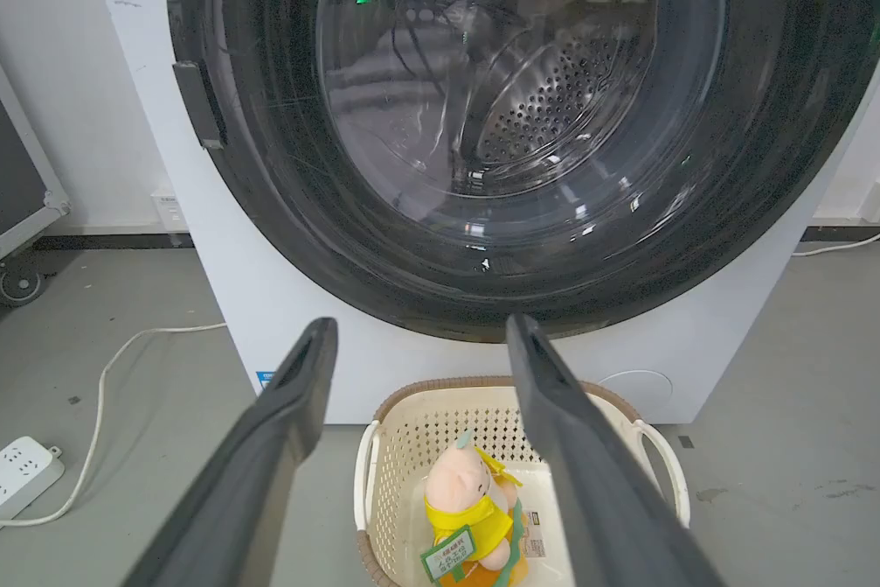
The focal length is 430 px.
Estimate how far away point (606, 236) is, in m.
0.383
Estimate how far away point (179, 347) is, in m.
0.807
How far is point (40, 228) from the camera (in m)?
0.913
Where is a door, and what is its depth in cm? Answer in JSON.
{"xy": [489, 280], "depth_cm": 40.2}
